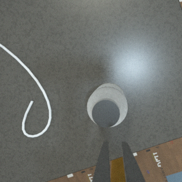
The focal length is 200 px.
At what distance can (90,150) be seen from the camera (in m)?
0.336

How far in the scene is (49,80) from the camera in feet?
1.086

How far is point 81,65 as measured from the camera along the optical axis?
1.055ft

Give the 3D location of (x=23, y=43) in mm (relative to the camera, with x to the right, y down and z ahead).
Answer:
(-111, -79, 329)

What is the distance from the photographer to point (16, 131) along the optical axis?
1.144 feet

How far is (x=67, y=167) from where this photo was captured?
0.344 m

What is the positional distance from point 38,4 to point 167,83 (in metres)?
0.238

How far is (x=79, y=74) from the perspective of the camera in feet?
1.062

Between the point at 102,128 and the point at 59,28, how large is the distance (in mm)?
175

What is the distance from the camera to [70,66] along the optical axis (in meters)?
0.324

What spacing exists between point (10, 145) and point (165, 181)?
3.020ft

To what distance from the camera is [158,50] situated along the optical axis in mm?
304

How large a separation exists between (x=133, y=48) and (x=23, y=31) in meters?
0.180

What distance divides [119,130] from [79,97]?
8.5 cm

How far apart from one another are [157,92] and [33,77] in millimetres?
202

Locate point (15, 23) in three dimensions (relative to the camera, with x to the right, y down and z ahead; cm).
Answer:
(-12.3, -10.9, 32.7)

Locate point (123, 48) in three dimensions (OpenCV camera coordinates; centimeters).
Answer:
(5.1, -6.6, 31.0)

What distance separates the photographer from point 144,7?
30.0 centimetres
